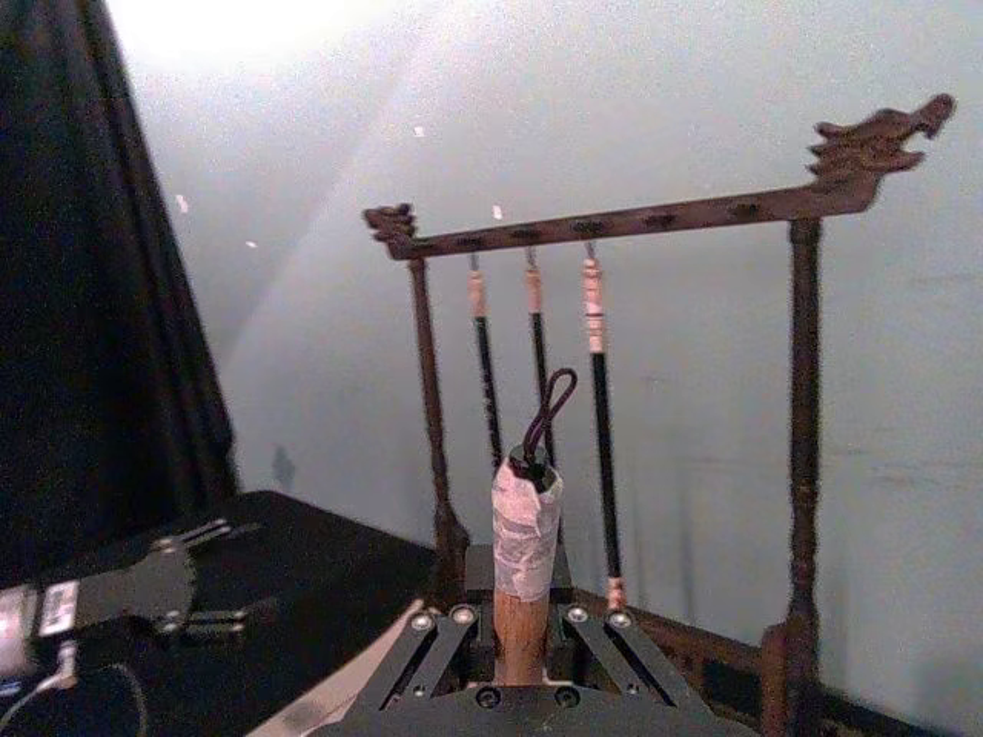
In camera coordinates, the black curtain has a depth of 36.5 inches.
